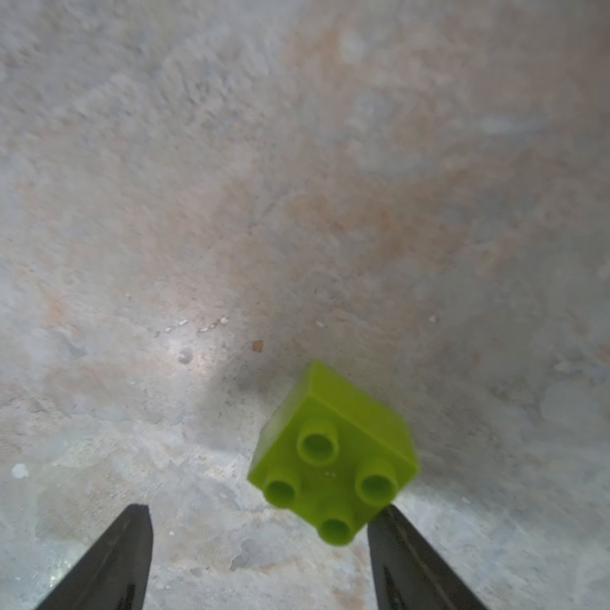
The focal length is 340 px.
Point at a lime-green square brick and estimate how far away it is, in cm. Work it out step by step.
Pixel: (335, 460)
Edges: (294, 512), (377, 400)
Size in pixels = sqrt((377 - 294)**2 + (512 - 400)**2) = 139 px
Real size ~ 3.5 cm
Distance from the camera = focal length * real size / size in pixels = 340 * 3.5 / 139 = 8.6 cm
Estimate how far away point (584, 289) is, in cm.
7.8
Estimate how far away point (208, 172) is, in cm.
8.9
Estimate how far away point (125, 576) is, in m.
0.076
